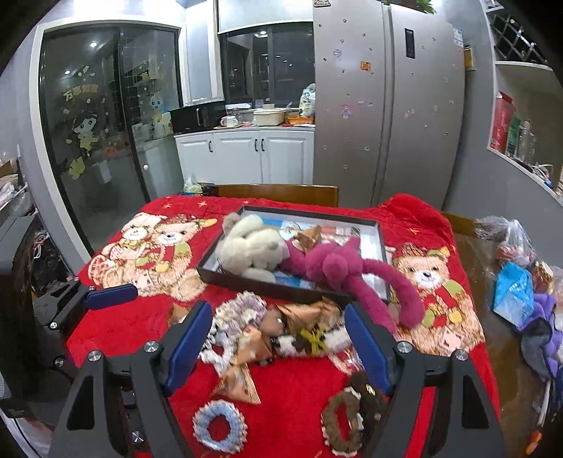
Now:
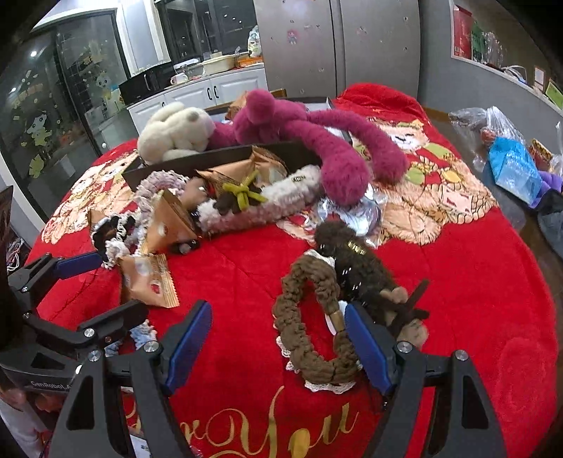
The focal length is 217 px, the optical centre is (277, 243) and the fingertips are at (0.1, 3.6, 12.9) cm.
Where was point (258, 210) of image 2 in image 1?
[321, 352]
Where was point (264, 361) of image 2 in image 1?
[313, 439]
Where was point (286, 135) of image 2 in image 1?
[346, 287]
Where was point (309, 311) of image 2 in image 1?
[341, 417]
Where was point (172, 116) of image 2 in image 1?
[253, 236]
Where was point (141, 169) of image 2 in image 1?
[218, 274]
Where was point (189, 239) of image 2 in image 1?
[268, 357]
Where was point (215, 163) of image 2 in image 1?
[290, 299]
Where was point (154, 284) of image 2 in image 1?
[245, 390]
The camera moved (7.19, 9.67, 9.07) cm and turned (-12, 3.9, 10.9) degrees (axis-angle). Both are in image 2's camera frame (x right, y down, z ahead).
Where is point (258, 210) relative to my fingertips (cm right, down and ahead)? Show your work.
Same point in image 1: (321, 352)
Lens distortion: too large to triangulate
Depth ~ 17.4 cm
Right of the camera = (x - centre x) * depth / focal length = (258 - 277) * 17.4 / 217 = -1.5 cm
Down from the camera = (y - centre y) * depth / focal length = (210 - 243) * 17.4 / 217 = -2.6 cm
From the fingertips = (right, down, depth) - fingertips = (-1.5, -2.6, 17.4) - (0.1, 3.6, 12.9) = (-1.6, -6.2, 4.5) cm
Between the fingers? no
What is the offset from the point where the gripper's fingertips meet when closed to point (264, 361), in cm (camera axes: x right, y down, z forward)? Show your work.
Same point in image 1: (313, 439)
Lens distortion: too large to triangulate
Depth ~ 11.7 cm
Right of the camera ~ -0.8 cm
Down from the camera ~ 7.2 cm
From the fingertips = (right, down, depth) - fingertips = (-0.8, 7.2, 11.7) - (0.1, 3.6, 12.9) = (-0.9, 3.6, -1.2) cm
Between the fingers? no
